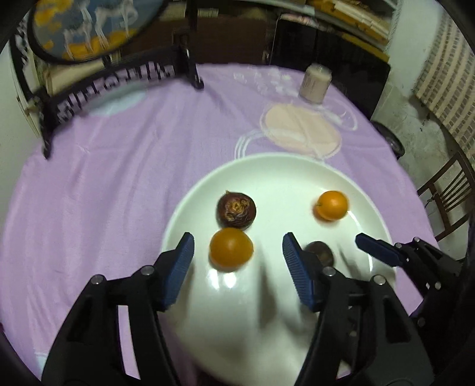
Pulling a string tight with the small yellow-brown round fruit @ (231, 248) as the anchor and the orange fruit @ (330, 207) as the far end, which way does it stretch in the image, right or left?
(A) left (B) right
B

Which image half, right or left, should the arm drop a lid in so it shares a side with the orange fruit @ (330, 207)?
(A) right (B) left
A

